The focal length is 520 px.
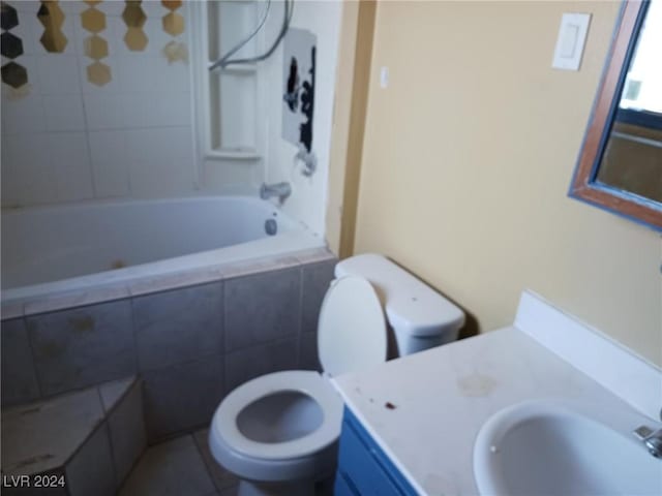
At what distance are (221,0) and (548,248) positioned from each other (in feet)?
6.05

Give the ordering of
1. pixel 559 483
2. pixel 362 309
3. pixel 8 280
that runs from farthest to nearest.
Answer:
pixel 8 280, pixel 362 309, pixel 559 483

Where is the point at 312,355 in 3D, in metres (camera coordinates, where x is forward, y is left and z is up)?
(2.08, 0.07, -0.43)

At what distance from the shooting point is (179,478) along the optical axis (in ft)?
5.78

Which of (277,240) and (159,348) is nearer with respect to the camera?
(159,348)

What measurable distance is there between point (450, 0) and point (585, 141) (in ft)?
1.82

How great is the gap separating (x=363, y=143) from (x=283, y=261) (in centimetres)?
50

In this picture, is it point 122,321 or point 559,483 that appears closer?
point 559,483

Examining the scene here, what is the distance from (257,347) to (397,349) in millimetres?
688

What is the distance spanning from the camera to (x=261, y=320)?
1.87m

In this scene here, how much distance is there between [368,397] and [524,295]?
48 cm

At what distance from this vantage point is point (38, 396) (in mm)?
1578

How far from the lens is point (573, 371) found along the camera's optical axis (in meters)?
1.11

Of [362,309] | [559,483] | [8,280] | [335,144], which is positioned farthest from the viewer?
[8,280]

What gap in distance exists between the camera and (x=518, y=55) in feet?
3.81

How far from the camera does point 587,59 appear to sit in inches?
39.9

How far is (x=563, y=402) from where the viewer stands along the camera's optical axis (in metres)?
1.00

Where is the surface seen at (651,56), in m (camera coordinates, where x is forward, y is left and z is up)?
(0.90, -0.56, 0.33)

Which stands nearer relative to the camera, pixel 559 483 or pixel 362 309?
pixel 559 483

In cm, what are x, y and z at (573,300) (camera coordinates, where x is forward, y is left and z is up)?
(114, -53, -11)

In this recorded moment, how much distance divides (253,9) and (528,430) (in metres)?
2.02

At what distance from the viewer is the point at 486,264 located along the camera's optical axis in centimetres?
134

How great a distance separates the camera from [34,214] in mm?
2264
